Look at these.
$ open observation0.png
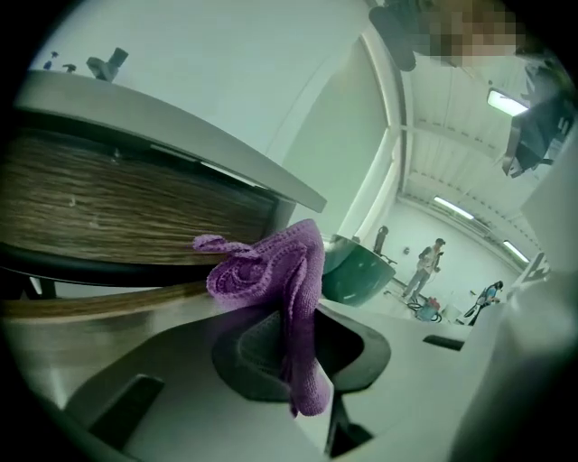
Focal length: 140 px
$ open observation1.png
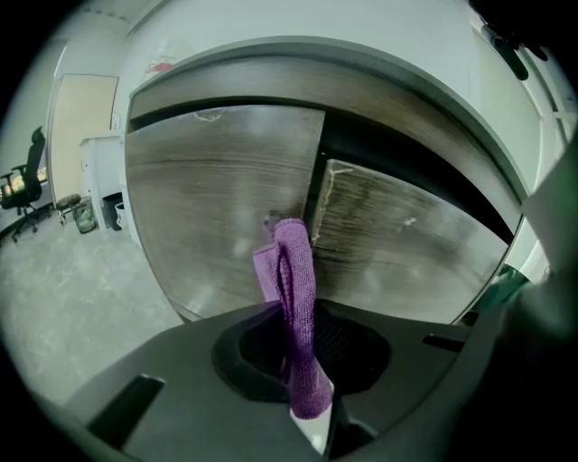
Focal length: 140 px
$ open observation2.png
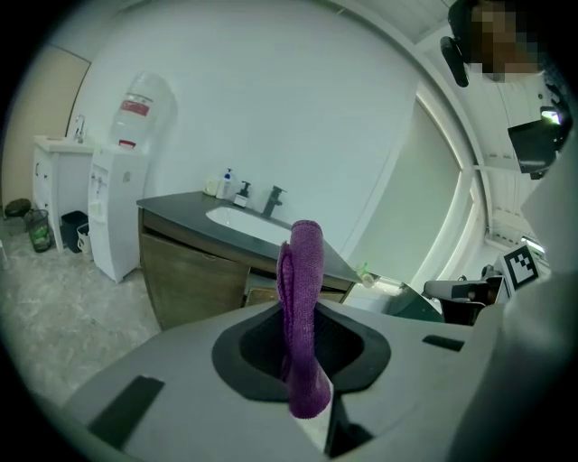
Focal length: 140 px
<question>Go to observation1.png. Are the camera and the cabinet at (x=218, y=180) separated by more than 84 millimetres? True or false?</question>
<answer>true</answer>
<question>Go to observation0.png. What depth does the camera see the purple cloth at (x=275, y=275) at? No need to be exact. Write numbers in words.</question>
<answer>eighty-eight millimetres</answer>
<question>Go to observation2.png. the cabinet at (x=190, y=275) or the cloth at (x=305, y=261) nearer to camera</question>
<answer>the cloth</answer>
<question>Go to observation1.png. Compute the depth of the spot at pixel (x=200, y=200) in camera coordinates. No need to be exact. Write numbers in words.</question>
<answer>one hundred fifty-six millimetres</answer>
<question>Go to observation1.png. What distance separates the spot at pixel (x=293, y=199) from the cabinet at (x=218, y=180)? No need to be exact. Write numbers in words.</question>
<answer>ninety-one millimetres</answer>
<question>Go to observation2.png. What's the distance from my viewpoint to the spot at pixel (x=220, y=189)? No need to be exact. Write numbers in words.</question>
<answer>six hundred ninety-two millimetres</answer>
